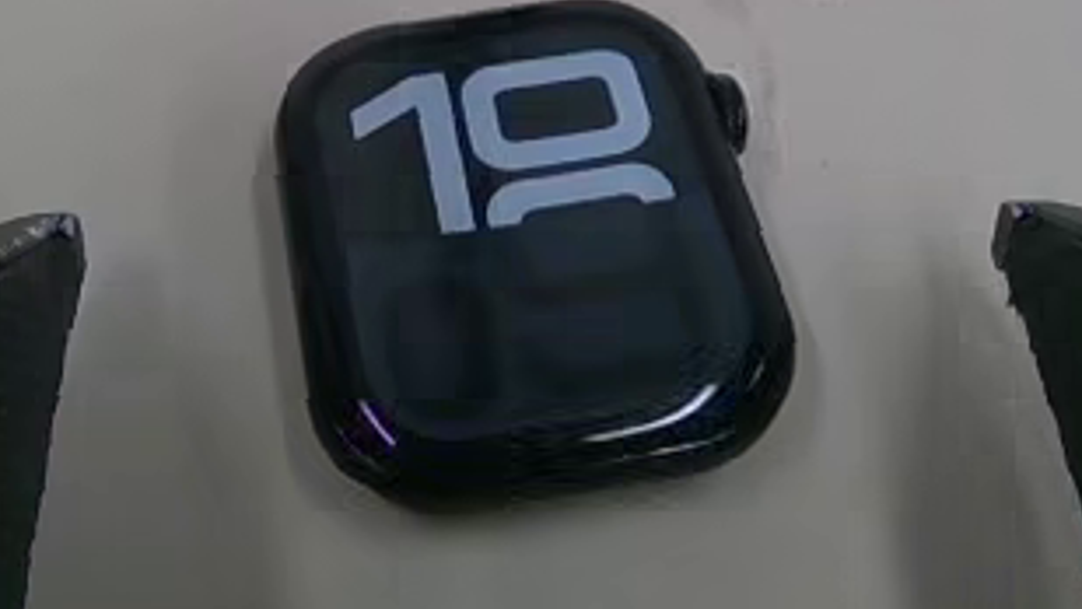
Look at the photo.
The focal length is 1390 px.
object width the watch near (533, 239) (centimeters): 3.6
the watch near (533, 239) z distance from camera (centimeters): 10.3
